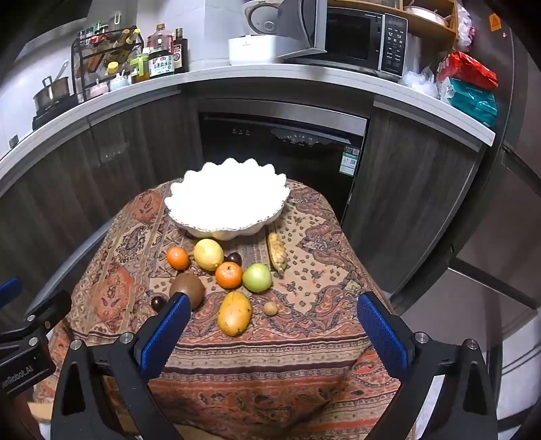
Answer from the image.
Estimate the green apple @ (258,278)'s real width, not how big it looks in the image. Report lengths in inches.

1.9 inches wide.

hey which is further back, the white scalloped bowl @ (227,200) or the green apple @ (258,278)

The white scalloped bowl is further away.

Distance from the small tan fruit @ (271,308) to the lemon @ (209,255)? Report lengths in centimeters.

Best guess: 13.9 centimeters.

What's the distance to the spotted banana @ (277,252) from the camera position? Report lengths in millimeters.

384 millimeters from the camera.

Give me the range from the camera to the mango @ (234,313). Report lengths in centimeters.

Estimated at 28.3 centimeters.

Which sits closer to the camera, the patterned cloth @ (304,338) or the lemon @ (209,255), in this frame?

The patterned cloth is closer.

